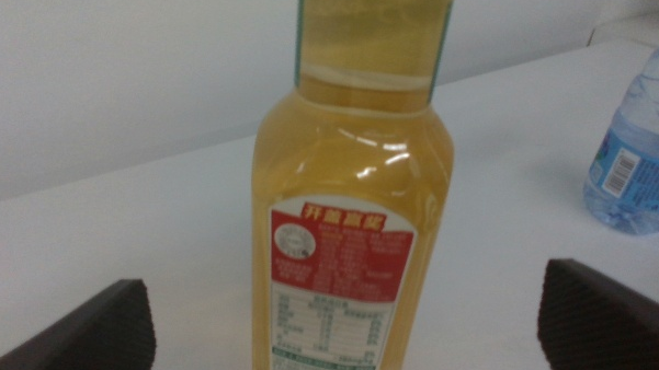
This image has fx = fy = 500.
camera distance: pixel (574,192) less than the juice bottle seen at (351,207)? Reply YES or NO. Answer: NO
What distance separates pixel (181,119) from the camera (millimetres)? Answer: 410 mm
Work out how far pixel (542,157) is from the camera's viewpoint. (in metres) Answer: 0.405 m
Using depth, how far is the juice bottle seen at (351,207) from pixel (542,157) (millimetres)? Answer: 320 mm
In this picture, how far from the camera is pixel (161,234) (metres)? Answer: 0.299 m
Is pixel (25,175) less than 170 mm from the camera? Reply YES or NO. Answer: NO
